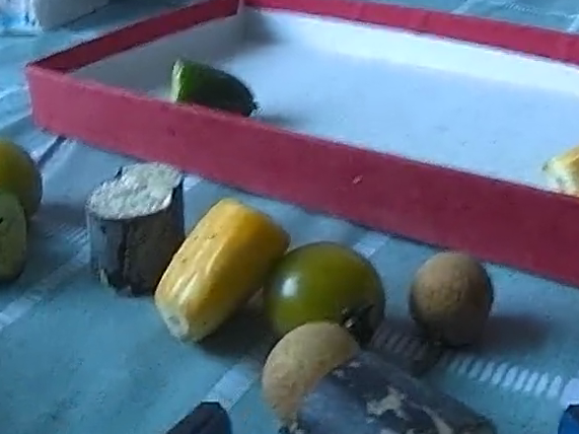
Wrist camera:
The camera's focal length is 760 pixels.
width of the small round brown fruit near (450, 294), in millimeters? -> About 24 millimeters.
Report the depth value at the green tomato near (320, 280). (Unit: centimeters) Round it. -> About 21 centimeters.
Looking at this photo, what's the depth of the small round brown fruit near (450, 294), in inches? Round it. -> About 8 inches.
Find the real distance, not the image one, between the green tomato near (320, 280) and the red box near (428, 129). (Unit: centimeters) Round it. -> About 17 centimeters.
